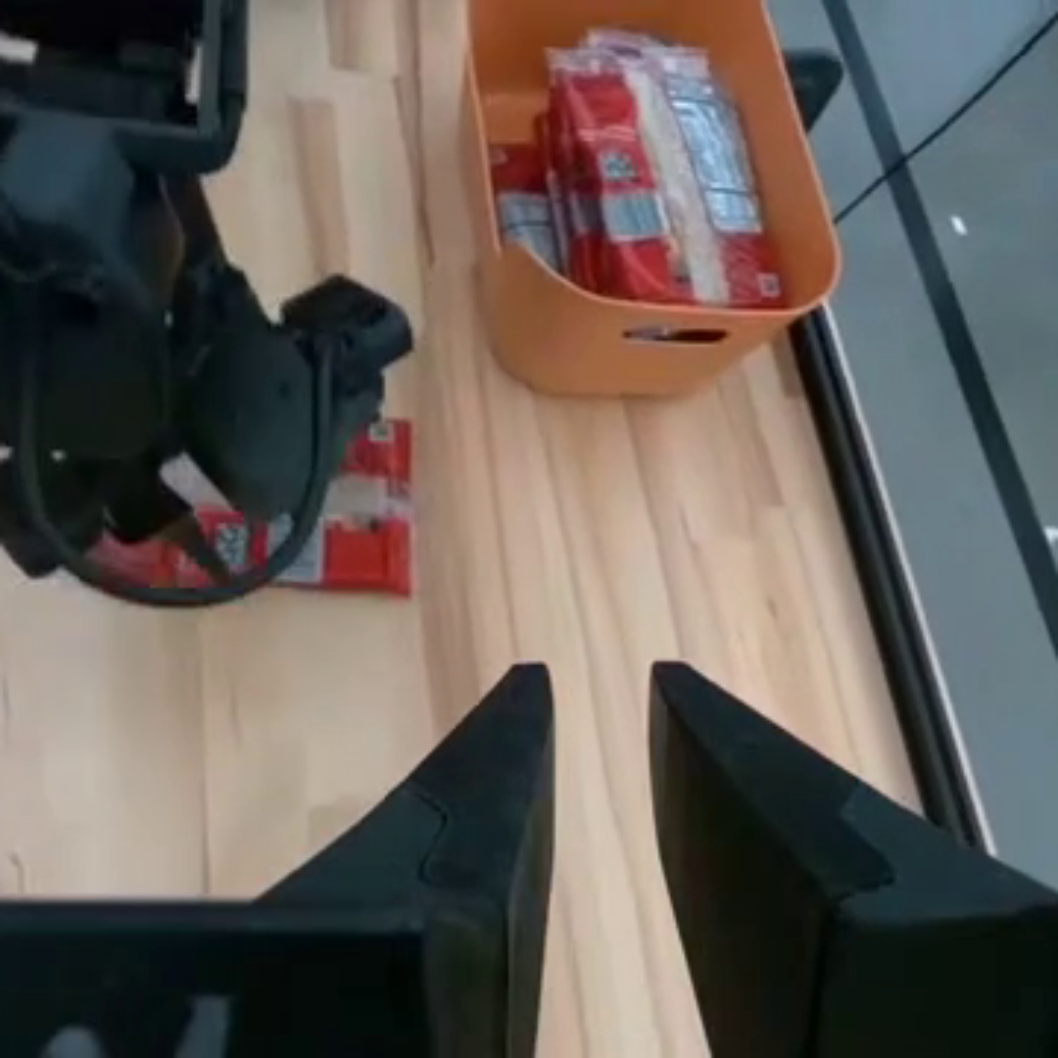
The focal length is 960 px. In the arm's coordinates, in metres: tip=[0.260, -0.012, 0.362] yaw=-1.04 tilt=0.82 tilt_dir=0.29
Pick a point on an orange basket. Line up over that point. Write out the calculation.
Orange basket: pixel (580, 342)
Where the gripper would land: (338, 906)
Error right in the image ≈ 0.101 m
Error up in the image ≈ 0.285 m
Image right, in the arm's axes = (cos(yaw), sin(yaw)) = (cos(-1.04), sin(-1.04)) = (0.506, -0.862)
Image up, in the arm's axes = (-sin(yaw), cos(yaw)) = (0.862, 0.506)
Move = error right × image right + error up × image up = 0.101 × (0.506, -0.862) + 0.285 × (0.862, 0.506) = (0.297, 0.057) m
Goal = tip + move = (0.260, -0.012) + (0.297, 0.057) = (0.557, 0.045) m
Length of the move = √(0.297² + 0.057²) = 0.302 m
Lined up before moving (within 0.02 m)? 0.302 ≥ 0.02, so no
